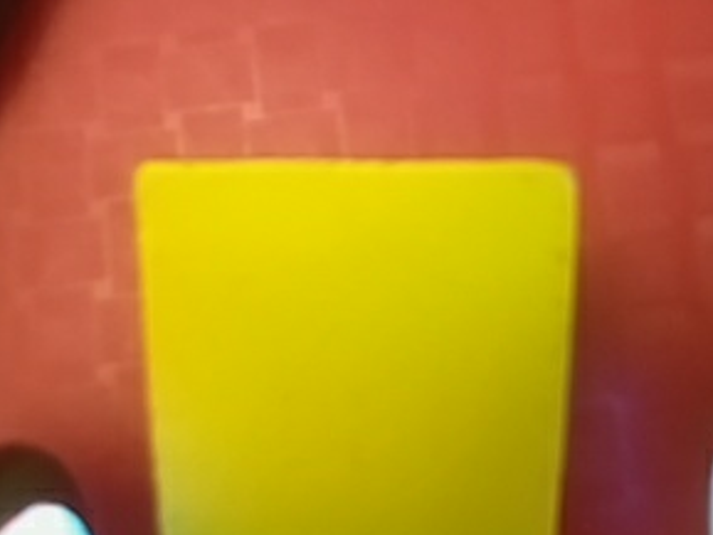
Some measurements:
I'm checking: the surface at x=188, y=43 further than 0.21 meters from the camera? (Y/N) N
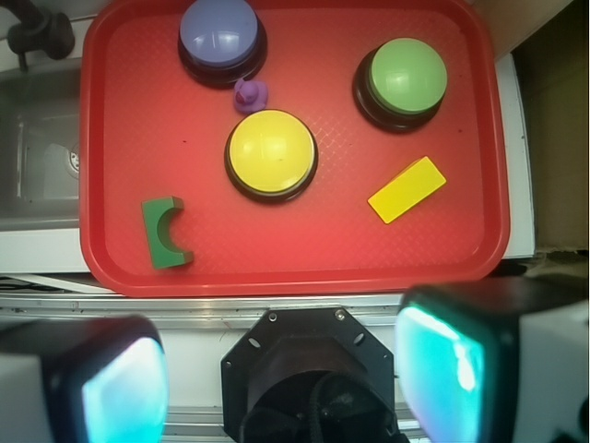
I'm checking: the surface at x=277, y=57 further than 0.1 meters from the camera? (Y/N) Y
